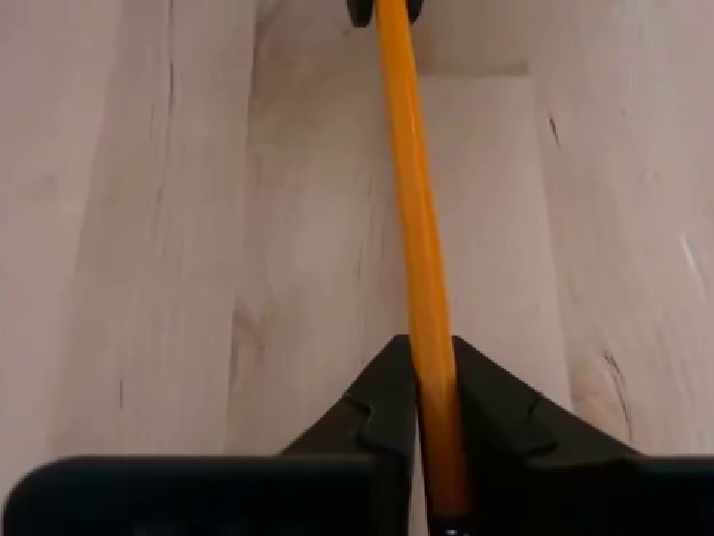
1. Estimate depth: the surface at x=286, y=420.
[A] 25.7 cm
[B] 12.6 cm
B
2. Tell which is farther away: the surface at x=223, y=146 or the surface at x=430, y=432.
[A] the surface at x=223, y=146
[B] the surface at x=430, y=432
A
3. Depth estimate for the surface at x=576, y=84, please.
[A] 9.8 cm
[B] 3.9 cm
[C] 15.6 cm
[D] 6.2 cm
C
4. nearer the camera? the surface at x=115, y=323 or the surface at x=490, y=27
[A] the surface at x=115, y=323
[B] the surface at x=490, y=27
A
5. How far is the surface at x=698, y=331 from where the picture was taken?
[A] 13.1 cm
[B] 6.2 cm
A
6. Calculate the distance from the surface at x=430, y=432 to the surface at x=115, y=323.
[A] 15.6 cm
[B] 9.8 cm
B
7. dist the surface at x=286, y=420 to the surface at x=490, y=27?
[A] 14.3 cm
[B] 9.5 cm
A
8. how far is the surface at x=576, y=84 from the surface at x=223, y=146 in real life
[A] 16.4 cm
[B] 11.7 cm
B
